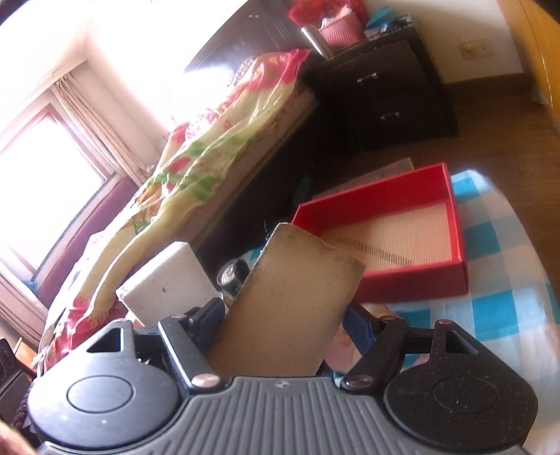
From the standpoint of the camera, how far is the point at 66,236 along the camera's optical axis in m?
2.111

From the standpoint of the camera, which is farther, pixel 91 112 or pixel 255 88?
pixel 91 112

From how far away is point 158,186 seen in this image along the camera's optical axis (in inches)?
34.86

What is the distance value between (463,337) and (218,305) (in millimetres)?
107

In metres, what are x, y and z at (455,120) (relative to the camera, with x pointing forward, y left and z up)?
(0.787, -0.697, 0.492)

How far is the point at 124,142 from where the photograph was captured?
246.0cm

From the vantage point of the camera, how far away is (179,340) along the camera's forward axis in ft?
0.253

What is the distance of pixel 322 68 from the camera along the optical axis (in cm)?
89.7

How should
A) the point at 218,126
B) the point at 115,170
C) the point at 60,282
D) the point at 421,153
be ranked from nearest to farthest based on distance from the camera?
the point at 421,153 → the point at 218,126 → the point at 60,282 → the point at 115,170

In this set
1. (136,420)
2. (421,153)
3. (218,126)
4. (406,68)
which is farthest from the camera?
(218,126)

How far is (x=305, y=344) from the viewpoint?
0.111 metres

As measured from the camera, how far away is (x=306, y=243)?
12.2 centimetres

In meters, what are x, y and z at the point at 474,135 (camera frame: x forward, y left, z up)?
(0.757, -0.765, 0.429)

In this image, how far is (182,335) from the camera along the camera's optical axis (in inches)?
3.20

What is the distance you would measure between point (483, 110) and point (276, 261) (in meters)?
1.300

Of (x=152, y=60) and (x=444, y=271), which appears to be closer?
(x=444, y=271)

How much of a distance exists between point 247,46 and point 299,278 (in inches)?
63.31

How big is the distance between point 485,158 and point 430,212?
605 mm

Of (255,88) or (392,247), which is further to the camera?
(255,88)

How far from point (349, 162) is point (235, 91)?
28.97 inches

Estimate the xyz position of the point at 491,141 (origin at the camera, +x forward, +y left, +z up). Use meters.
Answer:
(0.681, -0.781, 0.380)

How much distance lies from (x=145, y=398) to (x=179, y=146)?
5.717 feet

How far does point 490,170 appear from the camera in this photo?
621 millimetres
